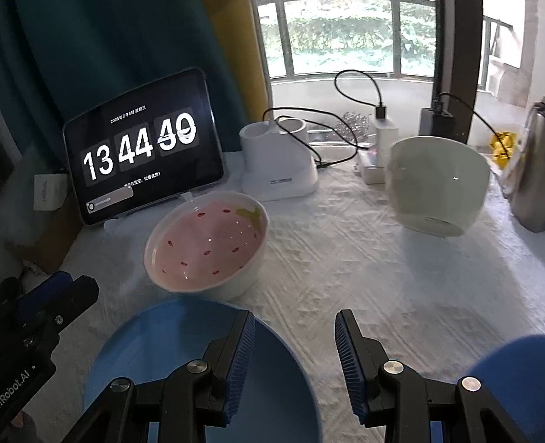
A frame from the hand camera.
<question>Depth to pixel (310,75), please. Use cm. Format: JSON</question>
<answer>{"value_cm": 165}</answer>
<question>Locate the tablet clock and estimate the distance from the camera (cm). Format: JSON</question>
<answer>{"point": [143, 150], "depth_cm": 34}</answer>
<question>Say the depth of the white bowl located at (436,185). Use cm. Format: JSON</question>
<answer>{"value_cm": 19}</answer>
